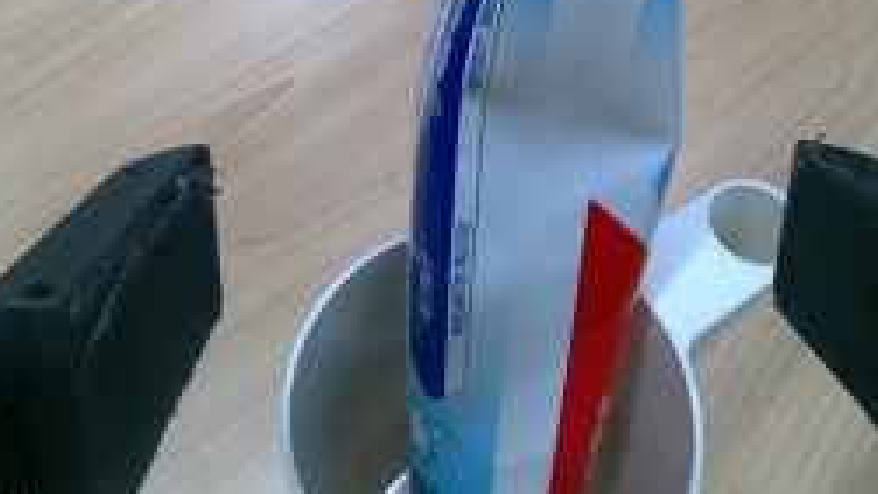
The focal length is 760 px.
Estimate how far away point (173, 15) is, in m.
0.329
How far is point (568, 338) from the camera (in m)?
0.133
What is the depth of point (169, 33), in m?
0.322
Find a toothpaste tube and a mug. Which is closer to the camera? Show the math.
Toothpaste tube: at (550, 99), depth ≈ 11.2 cm
Mug: at (711, 261), depth ≈ 15.3 cm
Comparison: 11.2 < 15.3
Closer: toothpaste tube
